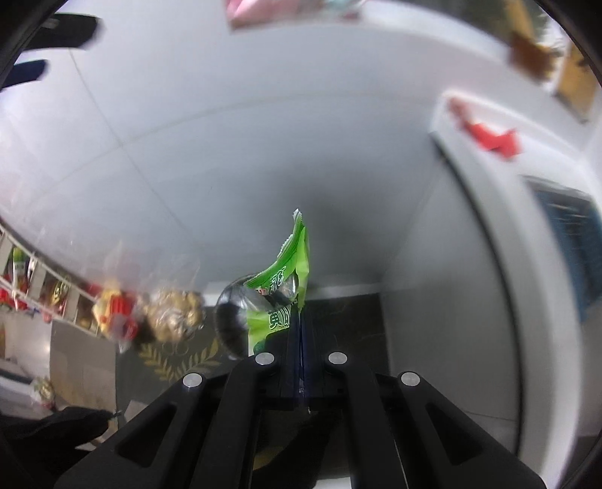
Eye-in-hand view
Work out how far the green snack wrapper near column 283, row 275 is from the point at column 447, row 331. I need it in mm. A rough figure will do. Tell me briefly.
Looks like 417 mm.
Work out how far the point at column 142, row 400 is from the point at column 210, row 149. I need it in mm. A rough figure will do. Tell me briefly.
Looks like 1177 mm.
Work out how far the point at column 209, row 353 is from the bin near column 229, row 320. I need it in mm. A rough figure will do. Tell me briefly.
Looks like 330 mm.
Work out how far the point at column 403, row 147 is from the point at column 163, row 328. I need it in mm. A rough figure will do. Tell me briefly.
Looks like 1058 mm.
